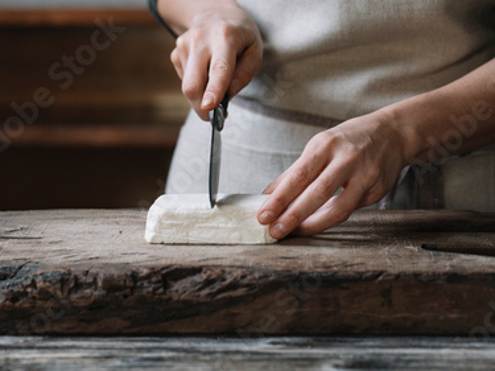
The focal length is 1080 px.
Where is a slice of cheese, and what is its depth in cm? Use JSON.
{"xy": [206, 221], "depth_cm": 93.6}
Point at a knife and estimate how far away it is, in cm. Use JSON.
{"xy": [215, 147], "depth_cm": 99.5}
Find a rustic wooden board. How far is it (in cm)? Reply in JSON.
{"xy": [230, 279], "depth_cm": 85.1}
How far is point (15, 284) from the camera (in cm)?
85.5
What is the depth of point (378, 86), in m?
1.094
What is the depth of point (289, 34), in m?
1.116
